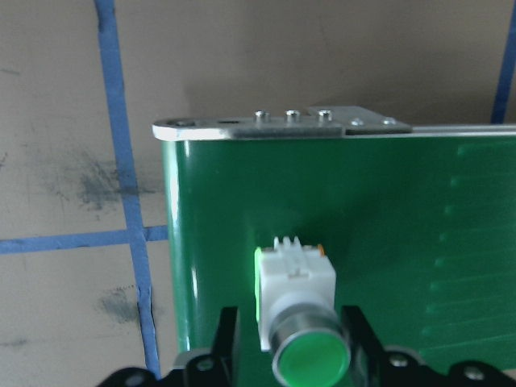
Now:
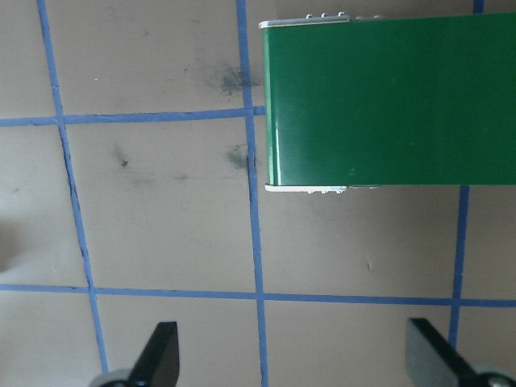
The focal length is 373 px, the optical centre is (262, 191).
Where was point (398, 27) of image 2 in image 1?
[428, 151]
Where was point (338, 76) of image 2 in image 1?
[316, 232]
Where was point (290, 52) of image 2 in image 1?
[225, 191]
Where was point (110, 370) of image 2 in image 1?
out of view
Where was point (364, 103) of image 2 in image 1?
[358, 275]
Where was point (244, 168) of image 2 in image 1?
[134, 321]
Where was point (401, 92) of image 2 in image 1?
[420, 255]
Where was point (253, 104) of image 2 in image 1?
[144, 223]
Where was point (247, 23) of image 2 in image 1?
[124, 83]
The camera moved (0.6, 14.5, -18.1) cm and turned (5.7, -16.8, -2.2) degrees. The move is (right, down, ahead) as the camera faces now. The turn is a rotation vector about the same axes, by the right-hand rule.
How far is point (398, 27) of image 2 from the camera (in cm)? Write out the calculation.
In image 1: (428, 151)
Lens distortion: small
Without the rotation = (428, 151) rotated by (-5.7, 16.8, 2.2) degrees = (583, 194)
Shift in x = 583 - 398 = 185 px
Pixels from centre = 583 - 262 = 321 px
Depth = (focal length × move right - pixels from centre × move ahead) / shift = (373 × 0.6 - 321 × (-18.1)) / 185 = (223.8 - (-5810.1)) / 185 = 6033.9 / 185 = 32.6 cm
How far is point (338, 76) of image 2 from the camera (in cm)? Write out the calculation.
In image 1: (316, 232)
Lens distortion: small
Without the rotation = (316, 232) rotated by (-5.7, 16.8, 2.2) degrees = (436, 281)
Shift in y = 281 - 76 = 205 px
Pixels from centre = 281 - 191 = 90 px
Depth = (focal length × move down - pixels from centre × move ahead) / shift = (373 × 14.5 - 90 × (-18.1)) / 205 = (5408.5 - (-1629)) / 205 = 7037.5 / 205 = 34.3 cm
